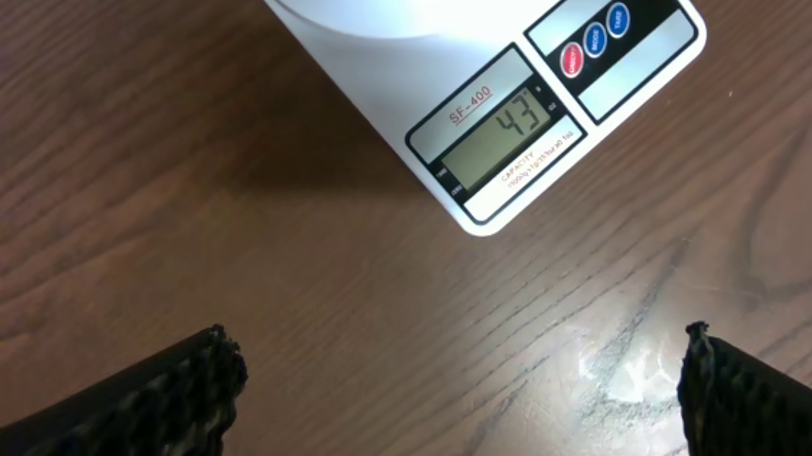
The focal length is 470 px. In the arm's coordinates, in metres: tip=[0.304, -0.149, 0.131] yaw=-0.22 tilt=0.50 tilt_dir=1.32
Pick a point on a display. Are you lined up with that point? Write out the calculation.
Display: at (521, 117)
Where the gripper would land: (457, 275)
Error right in the image ≈ 0.029 m
Error up in the image ≈ 0.075 m
Image right, in the arm's axes = (cos(yaw), sin(yaw)) = (cos(-0.22), sin(-0.22)) = (0.976, -0.218)
Image up, in the arm's axes = (-sin(yaw), cos(yaw)) = (0.218, 0.976)
Move = error right * image right + error up * image up = 0.029 * (0.976, -0.218) + 0.075 * (0.218, 0.976) = (0.045, 0.067) m
Goal = tip + move = (0.304, -0.149) + (0.045, 0.067) = (0.349, -0.082) m
Distance to move = sqrt(0.045^2 + 0.067^2) = 0.081 m
Lined up (within 0.02 m)? 0.081 >= 0.02, so no
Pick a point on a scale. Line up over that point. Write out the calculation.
Scale: at (498, 42)
Where the gripper would land: (457, 275)
Error right in the image ≈ 0.017 m
Error up in the image ≈ 0.108 m
Image right, in the arm's axes = (cos(yaw), sin(yaw)) = (cos(-0.22), sin(-0.22)) = (0.976, -0.218)
Image up, in the arm's axes = (-sin(yaw), cos(yaw)) = (0.218, 0.976)
Move = error right * image right + error up * image up = 0.017 * (0.976, -0.218) + 0.108 * (0.218, 0.976) = (0.040, 0.102) m
Goal = tip + move = (0.304, -0.149) + (0.040, 0.102) = (0.344, -0.047) m
Distance to move = sqrt(0.040^2 + 0.102^2) = 0.110 m
Already lined up (within 0.02 m)? 0.110 >= 0.02, so no
